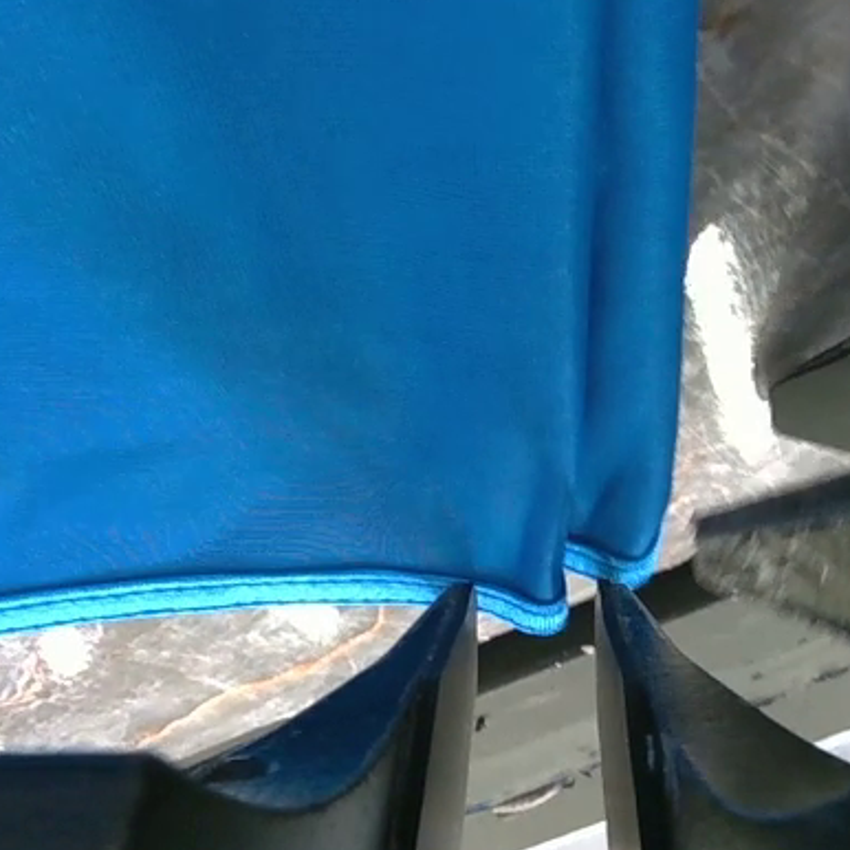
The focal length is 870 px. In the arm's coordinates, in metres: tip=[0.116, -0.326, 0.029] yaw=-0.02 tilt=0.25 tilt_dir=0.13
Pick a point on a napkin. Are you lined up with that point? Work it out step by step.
Napkin: at (247, 276)
Spot straight below the gripper: (522, 567)
Gap right in the image ≈ -0.033 m
Gap up in the image ≈ 0.059 m
Image right, in the arm's axes = (cos(yaw), sin(yaw)) = (cos(-0.02), sin(-0.02)) = (1.000, -0.020)
Image up, in the arm's axes = (-sin(yaw), cos(yaw)) = (0.020, 1.000)
Move = gap right × image right + gap up × image up = -0.033 × (1.000, -0.020) + 0.059 × (0.020, 1.000) = (-0.032, 0.060) m
Target = tip + move = (0.116, -0.326) + (-0.032, 0.060) = (0.084, -0.266) m
Distance to move = √((-0.032)² + 0.060²) = 0.068 m
Lined up (within 0.02 m)? 0.068 ≥ 0.02, so no
